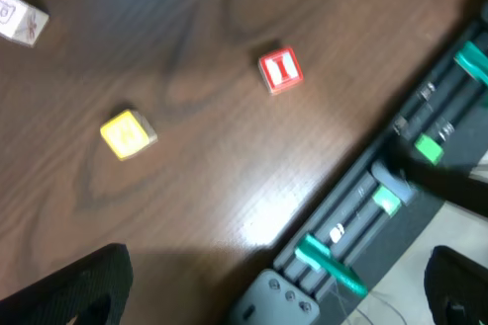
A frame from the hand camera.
Operator: Would the block located at (x=8, y=15) remain out ahead of the end effector after it moves 15 centimetres forward?
Robot: Yes.
Operator: Say the move that gets the fingers lined up with the block located at (x=8, y=15). Use a full sentence.
Robot: The alignment correction needed for the block located at (x=8, y=15) in the tool frame is 21.1 centimetres to the left and 5.6 centimetres up.
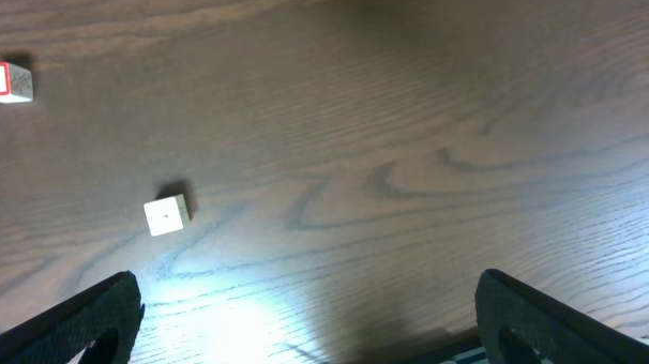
Operator: Would the block located at (x=2, y=80) remain out ahead of the end effector after it moves 18 centimetres forward?
Robot: Yes.
Operator: Say the move that gets the fingers lined up with the block located at (x=2, y=80). Use a full sentence.
Robot: The alignment correction needed for the block located at (x=2, y=80) in the tool frame is 26.9 centimetres to the left and 1.6 centimetres up.
